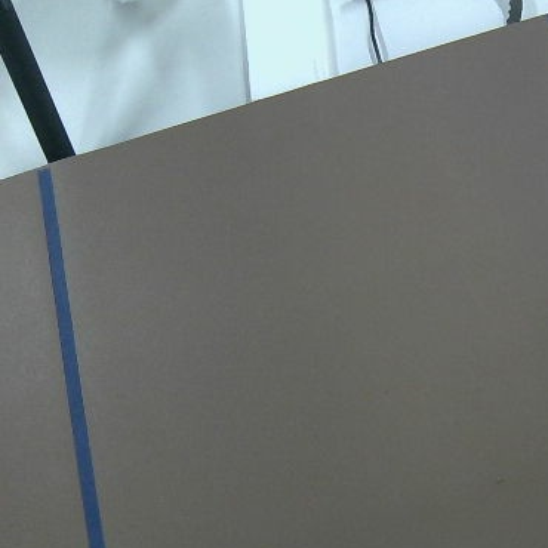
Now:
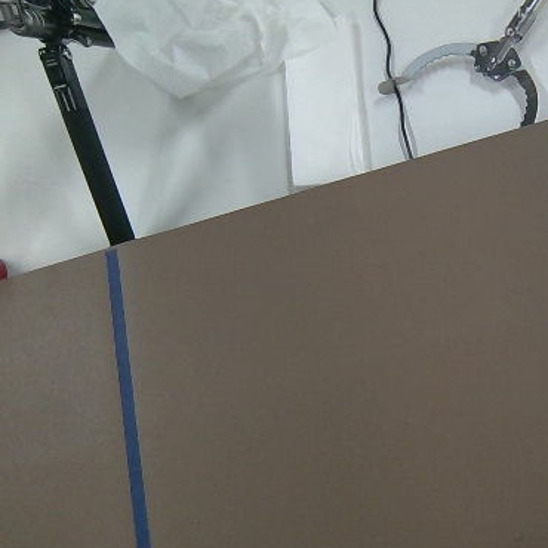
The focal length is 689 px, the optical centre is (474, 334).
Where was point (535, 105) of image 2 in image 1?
[519, 5]
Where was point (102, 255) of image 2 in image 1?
[34, 174]
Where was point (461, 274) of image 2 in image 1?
[436, 192]
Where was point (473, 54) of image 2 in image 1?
out of view
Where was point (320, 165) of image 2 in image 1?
[280, 74]
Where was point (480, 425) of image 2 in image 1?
[458, 359]
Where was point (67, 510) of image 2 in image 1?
[3, 455]
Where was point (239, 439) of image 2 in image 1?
[191, 376]
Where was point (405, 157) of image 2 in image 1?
[373, 62]
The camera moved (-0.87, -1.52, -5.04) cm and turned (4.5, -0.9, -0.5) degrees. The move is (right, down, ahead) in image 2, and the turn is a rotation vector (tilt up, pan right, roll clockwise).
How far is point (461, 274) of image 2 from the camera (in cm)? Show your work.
In image 1: (436, 192)
Lens distortion: small
Corrected for the turn = (436, 192) rotated by (-4.5, 0.9, 0.5) degrees = (448, 247)
Shift in y = 247 - 274 = -27 px
Pixels from centre = 247 - 334 = -87 px
Depth = (focal length · move down - pixels from centre · move ahead) / shift = (689 · (-1.52) - (-87) · (-5.04)) / (-27) = (-1047.28 - 438.48) / (-27) = -1485.76 / (-27) = 55.0 cm
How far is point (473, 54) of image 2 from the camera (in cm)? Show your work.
In image 1: out of view, so can't triangulate
Depth by eye ≈ 72.4 cm
